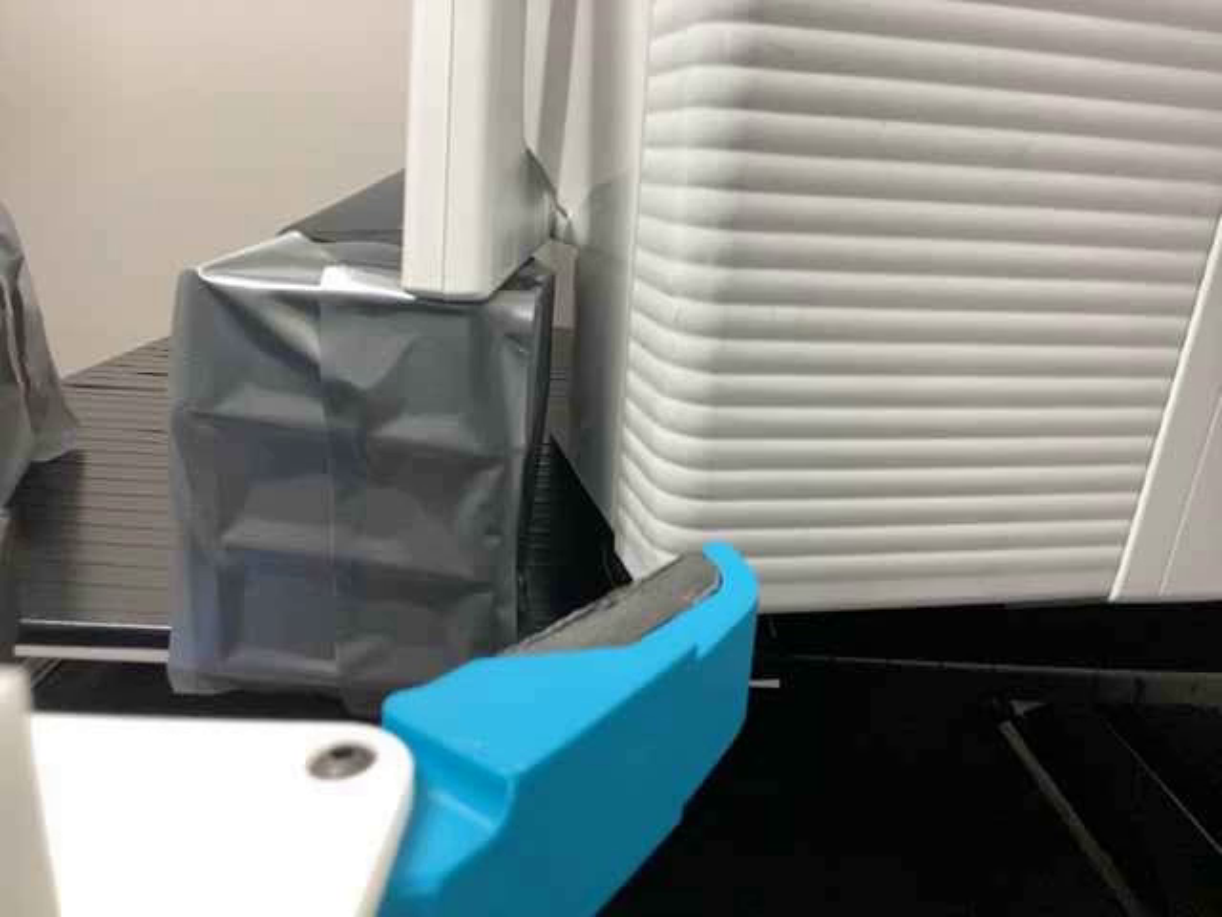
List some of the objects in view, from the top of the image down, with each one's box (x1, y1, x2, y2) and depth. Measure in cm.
- white ribbed plastic case: [569, 0, 1222, 611]; 18.2 cm
- gray plastic wrapped package: [170, 227, 552, 701]; 20.8 cm

